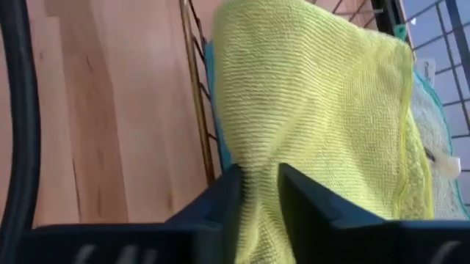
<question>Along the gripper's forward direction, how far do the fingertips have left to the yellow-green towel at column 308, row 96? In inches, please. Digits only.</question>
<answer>1.1</answer>
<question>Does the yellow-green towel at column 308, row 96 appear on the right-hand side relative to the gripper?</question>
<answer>yes</answer>
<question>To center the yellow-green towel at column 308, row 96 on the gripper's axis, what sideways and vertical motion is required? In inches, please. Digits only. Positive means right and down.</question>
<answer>(1.0, -1.2)</answer>
